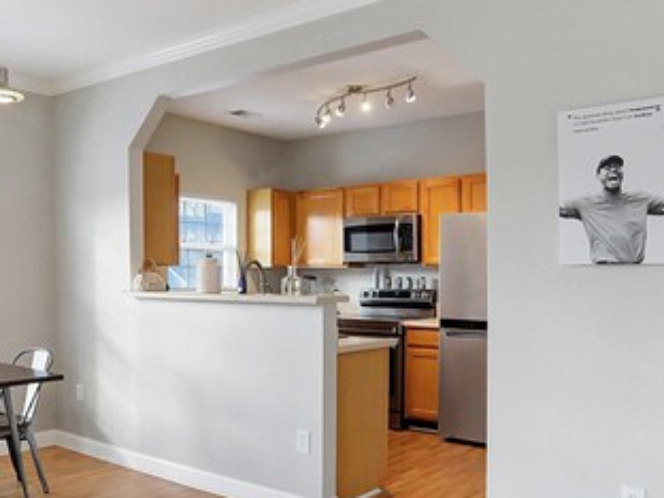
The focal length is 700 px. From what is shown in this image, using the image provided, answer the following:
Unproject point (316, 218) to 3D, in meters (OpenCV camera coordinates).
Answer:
(-0.18, -0.30, 7.14)

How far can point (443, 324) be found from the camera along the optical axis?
5.77 meters

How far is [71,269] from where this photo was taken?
5094 mm

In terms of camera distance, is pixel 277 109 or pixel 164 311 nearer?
pixel 164 311

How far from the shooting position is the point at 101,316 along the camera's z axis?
488 centimetres

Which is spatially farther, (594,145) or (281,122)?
(281,122)

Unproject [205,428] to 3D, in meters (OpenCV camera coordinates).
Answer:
(-0.78, 1.10, 4.21)

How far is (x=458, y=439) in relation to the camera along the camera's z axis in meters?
5.62

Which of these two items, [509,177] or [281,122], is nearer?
[509,177]

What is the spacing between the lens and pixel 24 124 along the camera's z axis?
200 inches

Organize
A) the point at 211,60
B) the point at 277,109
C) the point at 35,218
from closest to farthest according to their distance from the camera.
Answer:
1. the point at 211,60
2. the point at 35,218
3. the point at 277,109

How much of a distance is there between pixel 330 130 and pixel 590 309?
15.2 feet

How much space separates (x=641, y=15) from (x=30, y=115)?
13.5 ft

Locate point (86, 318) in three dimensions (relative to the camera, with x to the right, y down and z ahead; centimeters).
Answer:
(-181, 51, 498)

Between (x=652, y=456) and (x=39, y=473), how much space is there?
3165 millimetres

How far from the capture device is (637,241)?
2.79 meters

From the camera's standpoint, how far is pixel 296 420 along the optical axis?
3.79 metres

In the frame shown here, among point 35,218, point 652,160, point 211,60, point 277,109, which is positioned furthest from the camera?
point 277,109

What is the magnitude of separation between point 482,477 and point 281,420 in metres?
1.55

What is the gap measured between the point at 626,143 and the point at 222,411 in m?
2.59

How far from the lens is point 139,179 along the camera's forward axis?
15.6ft

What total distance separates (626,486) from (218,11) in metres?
3.03

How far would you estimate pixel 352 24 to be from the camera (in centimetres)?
364
